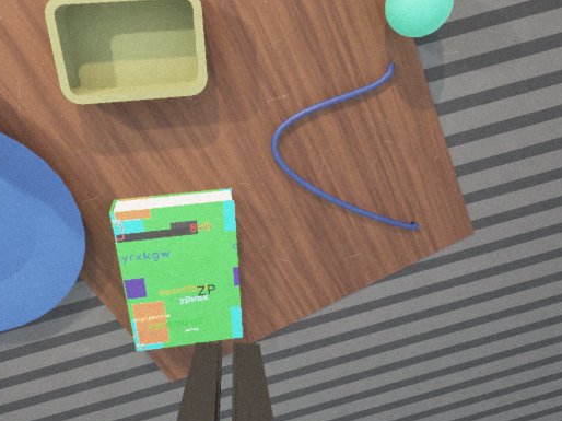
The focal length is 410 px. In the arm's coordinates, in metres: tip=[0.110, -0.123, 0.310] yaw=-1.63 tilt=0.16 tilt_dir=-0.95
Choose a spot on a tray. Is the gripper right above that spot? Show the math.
Tray: pixel (128, 45)
Going straight down, the gripper lands at: (193, 96)
Offset right in the image ~ -0.059 m
Offset up in the image ~ 0.048 m
Image right, in the arm's axes = (cos(yaw), sin(yaw)) = (cos(-1.63), sin(-1.63)) = (-0.059, -0.998)
Image up, in the arm's axes = (-sin(yaw), cos(yaw)) = (0.998, -0.059)
Move = offset right * image right + offset up * image up = -0.059 * (-0.059, -0.998) + 0.048 * (0.998, -0.059) = (0.051, 0.056) m
Target = tip + move = (0.110, -0.123) + (0.051, 0.056) = (0.161, -0.067) m
Length of the move = sqrt(0.051**2 + 0.056**2) = 0.076 m
Lined up (within 0.02 m)? 0.076 >= 0.02, so no
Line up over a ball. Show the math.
Ball: pixel (419, 3)
Going straight down, the gripper lands at: (193, 96)
Offset right in the image ~ 0.187 m
Offset up in the image ~ 0.089 m
Image right, in the arm's axes = (cos(yaw), sin(yaw)) = (cos(-1.63), sin(-1.63)) = (-0.059, -0.998)
Image up, in the arm's axes = (-sin(yaw), cos(yaw)) = (0.998, -0.059)
Move = offset right * image right + offset up * image up = 0.187 * (-0.059, -0.998) + 0.089 * (0.998, -0.059) = (0.078, -0.192) m
Target = tip + move = (0.110, -0.123) + (0.078, -0.192) = (0.188, -0.315) m
Length of the move = sqrt(0.078**2 + (-0.192)**2) = 0.207 m
Lined up to begin with (within 0.02 m)? 0.207 >= 0.02, so no
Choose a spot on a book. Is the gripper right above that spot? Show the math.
Book: pixel (179, 267)
Going straight down, the gripper lands at: (193, 96)
Offset right in the image ~ -0.018 m
Offset up in the image ~ -0.176 m
Image right, in the arm's axes = (cos(yaw), sin(yaw)) = (cos(-1.63), sin(-1.63)) = (-0.059, -0.998)
Image up, in the arm's axes = (-sin(yaw), cos(yaw)) = (0.998, -0.059)
Move = offset right * image right + offset up * image up = -0.018 * (-0.059, -0.998) + (-0.176) * (0.998, -0.059) = (-0.175, 0.028) m
Target = tip + move = (0.110, -0.123) + (-0.175, 0.028) = (-0.065, -0.095) m
Length of the move = sqrt((-0.175)**2 + 0.028**2) = 0.177 m
Lined up (within 0.02 m)? 0.177 >= 0.02, so no
